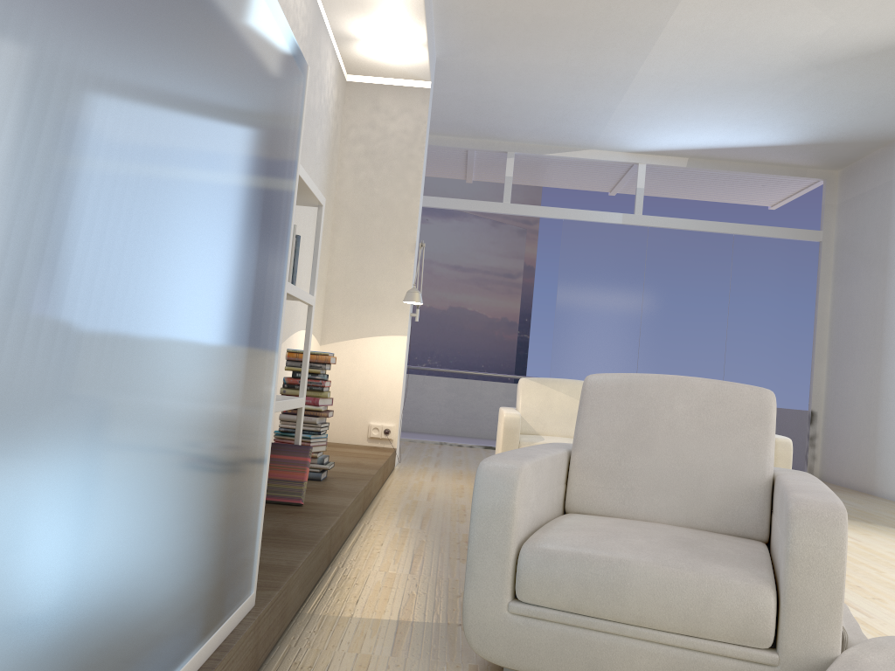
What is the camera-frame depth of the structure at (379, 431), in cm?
633.8
